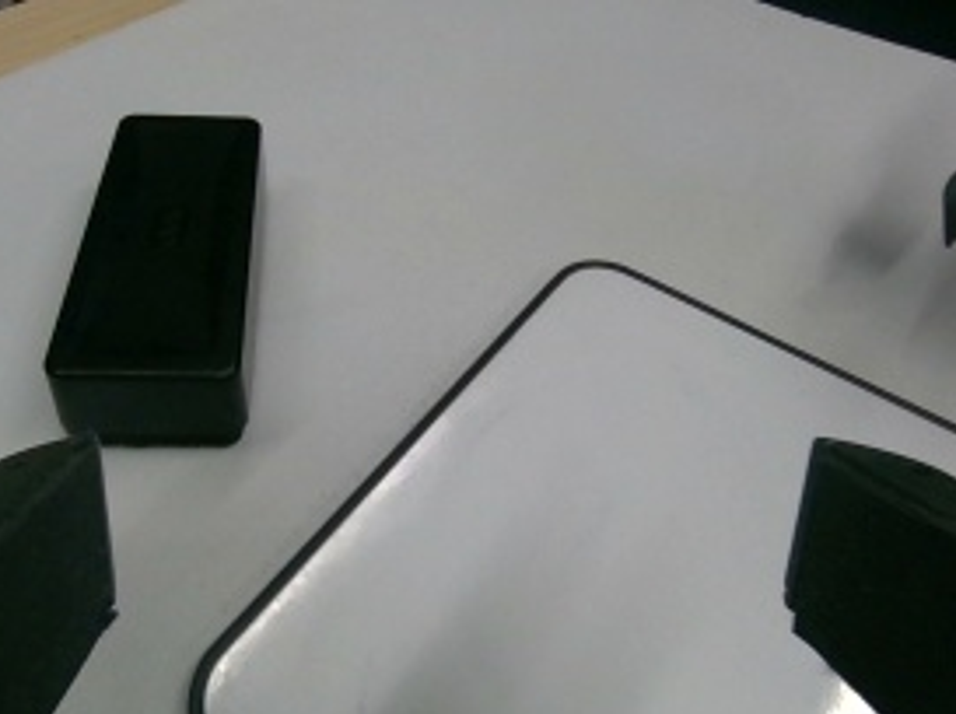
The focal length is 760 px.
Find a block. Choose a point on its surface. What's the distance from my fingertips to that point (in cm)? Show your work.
Where the fingertips would meet: at (446, 470), depth: about 11.4 cm
Block: at (159, 264), depth: about 21.4 cm
Ahead = object depth - fingertip depth = 21.4 - 11.4 = 10.0 cm
Right of the fingertips: about -7.2 cm
Down from the fingertips: about -5.2 cm
Distance = sqrt(ahead^2 + right^2 + down^2) = sqrt(10.0^2 + (-7.2)^2 + (-5.2)^2) = 13.4 cm
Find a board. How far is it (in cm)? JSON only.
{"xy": [618, 579], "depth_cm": 19.0}
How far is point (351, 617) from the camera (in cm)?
17.9
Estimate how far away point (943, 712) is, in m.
0.071
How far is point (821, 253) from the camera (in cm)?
28.9
